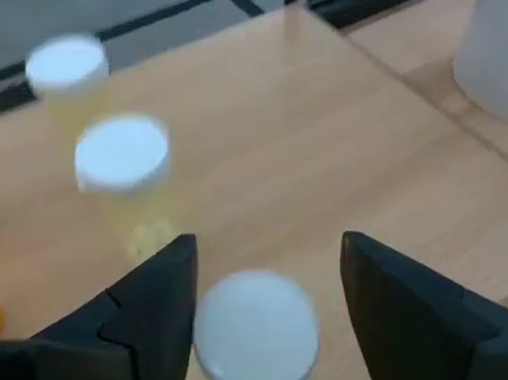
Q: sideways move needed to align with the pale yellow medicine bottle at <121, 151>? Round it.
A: 4cm to the left
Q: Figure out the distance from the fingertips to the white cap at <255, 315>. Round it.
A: ~2cm
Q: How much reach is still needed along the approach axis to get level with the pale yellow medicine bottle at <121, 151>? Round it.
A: ~2cm
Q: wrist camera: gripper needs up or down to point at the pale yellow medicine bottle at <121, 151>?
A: up
